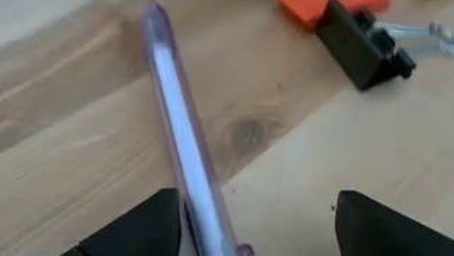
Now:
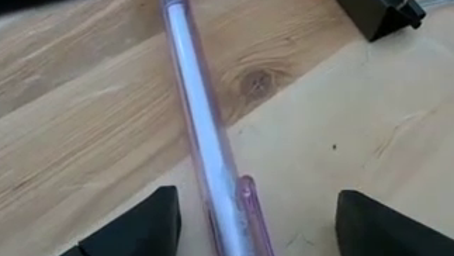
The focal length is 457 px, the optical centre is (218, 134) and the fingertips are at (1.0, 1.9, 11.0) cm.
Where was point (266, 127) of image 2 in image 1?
[262, 184]
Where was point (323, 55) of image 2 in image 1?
[316, 105]
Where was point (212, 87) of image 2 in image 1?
[202, 133]
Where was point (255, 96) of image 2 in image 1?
[247, 149]
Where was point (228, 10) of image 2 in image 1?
[216, 54]
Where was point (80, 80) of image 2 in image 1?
[58, 130]
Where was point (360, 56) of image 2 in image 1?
[353, 106]
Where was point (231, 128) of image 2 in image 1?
[225, 187]
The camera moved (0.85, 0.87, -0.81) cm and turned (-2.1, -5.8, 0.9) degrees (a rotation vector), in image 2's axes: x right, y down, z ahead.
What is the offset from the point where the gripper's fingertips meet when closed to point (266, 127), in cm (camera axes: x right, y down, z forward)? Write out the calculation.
Same point in image 1: (262, 184)
Lens distortion: small
Without the rotation = (262, 184) rotated by (2.1, 5.8, -0.9) degrees = (310, 167)
Parallax in x = 310 - 266 = 44 px
Pixels from centre = 310 - 218 = 92 px
Depth = (focal length * move right - pixels from centre * move ahead) / parallax = (457 * 0.85 - 92 * (-0.81)) / 44 = (388.45 - (-74.52)) / 44 = 462.97 / 44 = 10.5 cm
Right of the camera = (x - centre x) * depth / focal length = (266 - 218) * 10.5 / 457 = 1.1 cm
Down from the camera = (y - centre y) * depth / focal length = (127 - 134) * 10.5 / 457 = -0.2 cm
From the fingertips = (right, down, depth) - fingertips = (1.1, -0.2, 10.5) - (1.0, 1.9, 11.0) = (0.1, -2.1, -0.5) cm
Is that point where the fingertips would close? no
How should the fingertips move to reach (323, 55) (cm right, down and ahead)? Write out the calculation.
Same point in image 1: (316, 105)
Lens distortion: small
Without the rotation = (316, 105) rotated by (2.1, 5.8, -0.9) degrees = (365, 85)
Parallax in x = 365 - 323 = 42 px
Pixels from centre = 365 - 218 = 147 px
Depth = (focal length * move right - pixels from centre * move ahead) / parallax = (457 * 0.85 - 147 * (-0.81)) / 42 = (388.45 - (-119.07)) / 42 = 507.52 / 42 = 12.1 cm
Right of the camera = (x - centre x) * depth / focal length = (323 - 218) * 12.1 / 457 = 2.8 cm
Down from the camera = (y - centre y) * depth / focal length = (55 - 134) * 12.1 / 457 = -2.1 cm
From the fingertips = (right, down, depth) - fingertips = (2.8, -2.1, 12.1) - (1.0, 1.9, 11.0) = (1.8, -4.0, 1.1) cm
Is that point where the fingertips would close? no
